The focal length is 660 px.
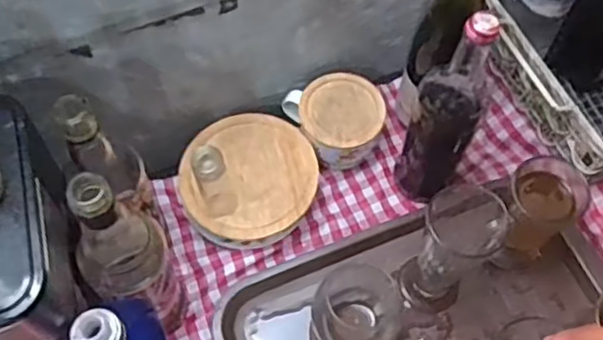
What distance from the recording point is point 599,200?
0.733 meters

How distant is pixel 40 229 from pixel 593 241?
22.63 inches

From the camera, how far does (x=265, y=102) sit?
0.798m

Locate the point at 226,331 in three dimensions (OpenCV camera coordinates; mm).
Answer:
(-80, 171, 695)

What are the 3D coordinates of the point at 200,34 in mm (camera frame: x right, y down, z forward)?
(-101, -135, 655)

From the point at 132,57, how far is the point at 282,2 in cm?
16.0

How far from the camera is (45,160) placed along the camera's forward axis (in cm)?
60.0

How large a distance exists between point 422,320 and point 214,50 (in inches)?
14.42

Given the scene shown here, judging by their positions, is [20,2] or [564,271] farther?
[564,271]

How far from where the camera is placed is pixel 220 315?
0.704m

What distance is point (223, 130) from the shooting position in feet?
2.479

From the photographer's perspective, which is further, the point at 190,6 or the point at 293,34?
the point at 293,34

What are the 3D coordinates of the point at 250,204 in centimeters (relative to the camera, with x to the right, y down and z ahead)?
(-5.6, 3.8, 72.0)

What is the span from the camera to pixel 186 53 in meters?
0.667

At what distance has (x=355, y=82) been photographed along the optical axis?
0.772 m

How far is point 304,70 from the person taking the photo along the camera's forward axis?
30.88 inches

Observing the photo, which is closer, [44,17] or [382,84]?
[44,17]

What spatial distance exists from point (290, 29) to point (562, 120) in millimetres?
311

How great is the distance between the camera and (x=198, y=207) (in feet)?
2.345

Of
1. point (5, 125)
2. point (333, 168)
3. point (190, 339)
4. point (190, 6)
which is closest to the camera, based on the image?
point (5, 125)

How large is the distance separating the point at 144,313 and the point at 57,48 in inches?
9.73

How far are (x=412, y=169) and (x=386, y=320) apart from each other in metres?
0.175

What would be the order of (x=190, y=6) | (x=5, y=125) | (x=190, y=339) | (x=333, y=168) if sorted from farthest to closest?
(x=333, y=168), (x=190, y=339), (x=190, y=6), (x=5, y=125)
